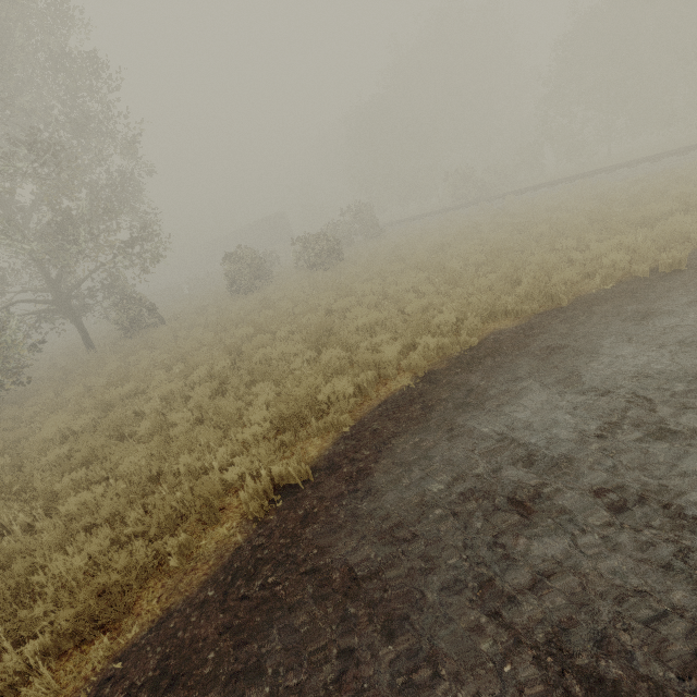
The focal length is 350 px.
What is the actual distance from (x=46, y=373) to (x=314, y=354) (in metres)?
15.7

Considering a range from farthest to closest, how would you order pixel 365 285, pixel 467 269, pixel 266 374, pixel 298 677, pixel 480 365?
pixel 365 285 → pixel 467 269 → pixel 266 374 → pixel 480 365 → pixel 298 677

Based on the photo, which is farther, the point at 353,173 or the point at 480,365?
the point at 353,173

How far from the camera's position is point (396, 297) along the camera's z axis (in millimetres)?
11164

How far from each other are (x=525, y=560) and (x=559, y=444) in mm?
1637

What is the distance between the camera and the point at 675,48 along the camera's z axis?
72.4 ft

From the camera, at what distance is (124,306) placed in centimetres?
1914

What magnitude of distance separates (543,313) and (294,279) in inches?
651

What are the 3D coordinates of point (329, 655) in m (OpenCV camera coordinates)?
(-0.16, 2.60, 2.95)

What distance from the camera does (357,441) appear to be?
17.9 feet

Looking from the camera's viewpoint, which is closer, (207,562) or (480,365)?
(207,562)

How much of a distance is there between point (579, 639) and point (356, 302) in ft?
34.7

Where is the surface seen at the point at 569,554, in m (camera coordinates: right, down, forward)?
(1.97, 1.84, 3.12)

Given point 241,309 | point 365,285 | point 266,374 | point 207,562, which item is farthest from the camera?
point 241,309

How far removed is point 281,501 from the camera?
470 cm

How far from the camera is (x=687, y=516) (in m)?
3.12

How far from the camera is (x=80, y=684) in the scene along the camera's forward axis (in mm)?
3322

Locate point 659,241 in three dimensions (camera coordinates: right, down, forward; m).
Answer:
(7.83, -2.70, 8.77)

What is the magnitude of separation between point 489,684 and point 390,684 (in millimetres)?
726

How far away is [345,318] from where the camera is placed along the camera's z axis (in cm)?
1084

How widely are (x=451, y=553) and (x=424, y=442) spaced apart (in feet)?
5.59

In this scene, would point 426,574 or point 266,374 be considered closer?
point 426,574
